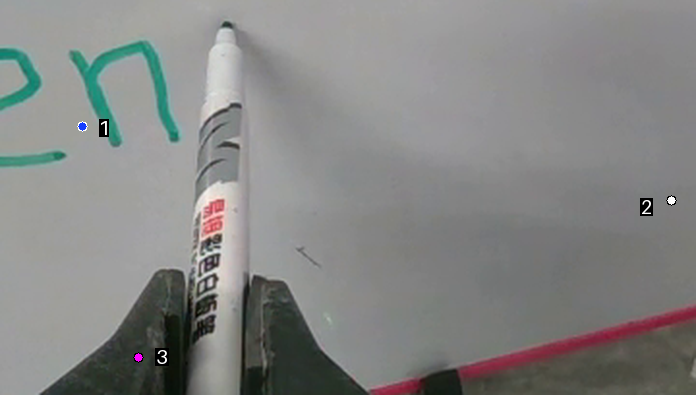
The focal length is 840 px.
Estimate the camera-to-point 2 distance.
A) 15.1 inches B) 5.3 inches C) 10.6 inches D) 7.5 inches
C)
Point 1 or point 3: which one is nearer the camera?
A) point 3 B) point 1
A)
